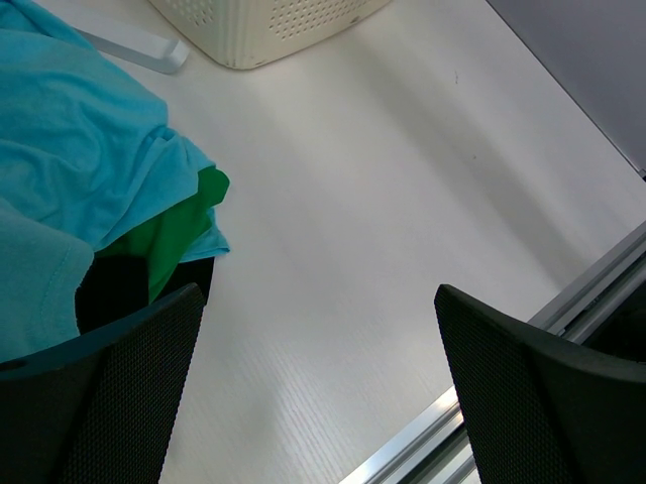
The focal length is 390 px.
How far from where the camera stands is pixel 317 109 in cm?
45.0

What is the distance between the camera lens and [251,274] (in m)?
0.358

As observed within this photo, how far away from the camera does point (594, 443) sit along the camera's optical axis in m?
0.066

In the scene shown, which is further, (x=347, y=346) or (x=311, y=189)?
(x=311, y=189)

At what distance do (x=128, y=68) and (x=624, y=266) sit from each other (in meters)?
0.619

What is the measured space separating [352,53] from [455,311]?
453 millimetres

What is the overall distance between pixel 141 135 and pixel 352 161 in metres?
0.227

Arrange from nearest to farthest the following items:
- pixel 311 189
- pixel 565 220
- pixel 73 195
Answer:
pixel 73 195 → pixel 311 189 → pixel 565 220

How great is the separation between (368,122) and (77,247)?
0.363m

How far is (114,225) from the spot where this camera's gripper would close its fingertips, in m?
0.198

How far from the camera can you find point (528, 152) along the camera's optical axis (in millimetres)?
515

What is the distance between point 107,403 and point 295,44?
0.453 meters

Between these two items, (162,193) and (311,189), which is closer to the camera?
(162,193)

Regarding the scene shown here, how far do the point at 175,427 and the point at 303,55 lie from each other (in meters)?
0.419

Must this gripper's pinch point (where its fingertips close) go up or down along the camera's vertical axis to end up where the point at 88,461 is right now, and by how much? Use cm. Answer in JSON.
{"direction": "down", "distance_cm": 2.5}

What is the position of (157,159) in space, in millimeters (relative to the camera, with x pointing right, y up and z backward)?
(-118, 61, -277)

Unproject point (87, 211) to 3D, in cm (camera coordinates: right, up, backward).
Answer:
(-16.7, 2.4, -27.4)

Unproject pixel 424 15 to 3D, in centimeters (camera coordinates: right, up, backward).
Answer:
(14.6, 33.6, -56.9)

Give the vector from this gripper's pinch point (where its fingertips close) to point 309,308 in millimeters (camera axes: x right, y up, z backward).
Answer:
(-12, -38, -210)

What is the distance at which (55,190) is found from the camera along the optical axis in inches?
10.07

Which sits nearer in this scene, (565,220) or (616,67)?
(565,220)

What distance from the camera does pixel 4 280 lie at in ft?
0.448

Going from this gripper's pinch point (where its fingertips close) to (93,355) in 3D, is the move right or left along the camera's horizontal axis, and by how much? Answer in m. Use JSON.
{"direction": "left", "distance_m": 0.047}

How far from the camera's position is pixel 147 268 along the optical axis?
0.965 ft

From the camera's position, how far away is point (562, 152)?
534 mm

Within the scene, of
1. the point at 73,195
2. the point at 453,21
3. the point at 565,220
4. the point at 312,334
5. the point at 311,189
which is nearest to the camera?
the point at 73,195

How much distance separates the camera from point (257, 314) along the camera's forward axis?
34.6 cm
